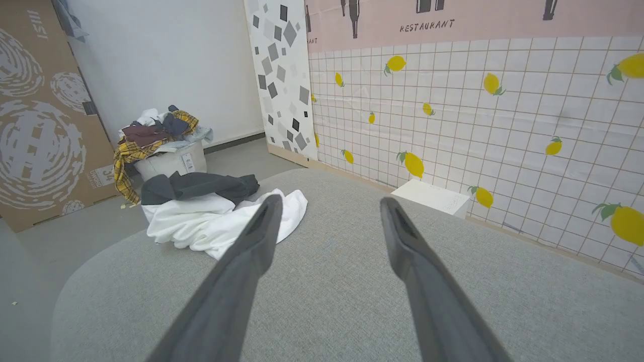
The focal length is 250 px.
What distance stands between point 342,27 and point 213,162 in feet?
4.18

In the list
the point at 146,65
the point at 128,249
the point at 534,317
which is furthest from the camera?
the point at 146,65

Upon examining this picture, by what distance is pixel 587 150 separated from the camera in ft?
1.90

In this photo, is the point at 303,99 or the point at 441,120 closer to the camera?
the point at 441,120

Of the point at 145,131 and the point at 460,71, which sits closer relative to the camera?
the point at 460,71

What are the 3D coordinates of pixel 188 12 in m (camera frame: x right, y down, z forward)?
(-0.864, -1.080, 1.577)

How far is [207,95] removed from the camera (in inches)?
71.30

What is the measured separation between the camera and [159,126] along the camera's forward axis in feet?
4.09

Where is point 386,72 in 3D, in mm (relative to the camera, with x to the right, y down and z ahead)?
(237, -390, 909)

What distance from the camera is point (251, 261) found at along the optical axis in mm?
82

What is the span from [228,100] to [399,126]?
1459 millimetres

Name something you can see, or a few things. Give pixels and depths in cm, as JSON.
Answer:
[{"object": "garment", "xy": [201, 216], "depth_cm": 36.0}]

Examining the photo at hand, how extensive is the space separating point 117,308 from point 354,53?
1.02m

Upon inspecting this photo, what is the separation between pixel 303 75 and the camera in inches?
48.43

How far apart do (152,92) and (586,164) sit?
2095 mm

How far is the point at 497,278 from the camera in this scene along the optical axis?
27.3cm

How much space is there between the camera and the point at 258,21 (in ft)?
4.33

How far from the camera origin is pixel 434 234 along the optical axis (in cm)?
35.3
